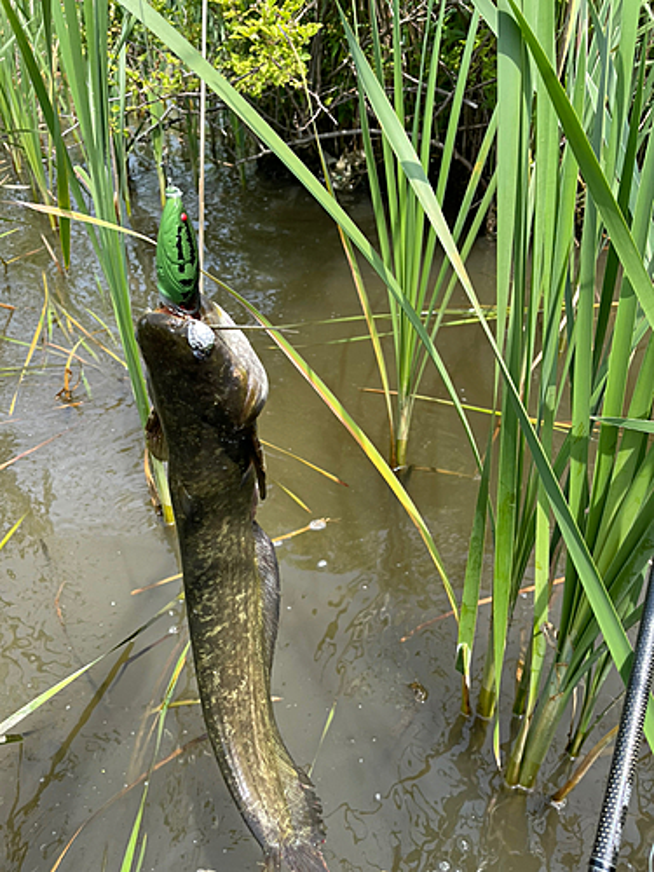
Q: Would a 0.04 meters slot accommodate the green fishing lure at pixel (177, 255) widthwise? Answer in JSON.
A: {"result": true}
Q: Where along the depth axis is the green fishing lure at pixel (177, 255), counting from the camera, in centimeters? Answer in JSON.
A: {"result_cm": 44.0}
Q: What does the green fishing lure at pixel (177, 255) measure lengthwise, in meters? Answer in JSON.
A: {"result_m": 0.063}
